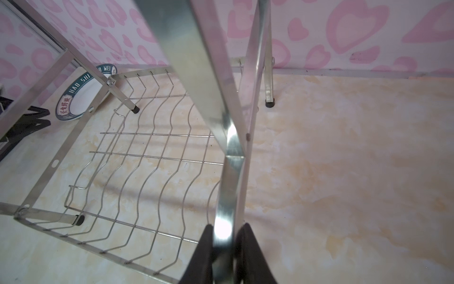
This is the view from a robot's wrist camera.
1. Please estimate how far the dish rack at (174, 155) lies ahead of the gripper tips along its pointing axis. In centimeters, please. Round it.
19 centimeters.
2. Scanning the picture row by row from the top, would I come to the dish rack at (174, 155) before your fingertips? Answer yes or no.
Yes.
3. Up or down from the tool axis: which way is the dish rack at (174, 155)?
Down.
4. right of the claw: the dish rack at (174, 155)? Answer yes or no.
No.
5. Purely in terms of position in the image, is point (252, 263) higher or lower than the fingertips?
Lower.
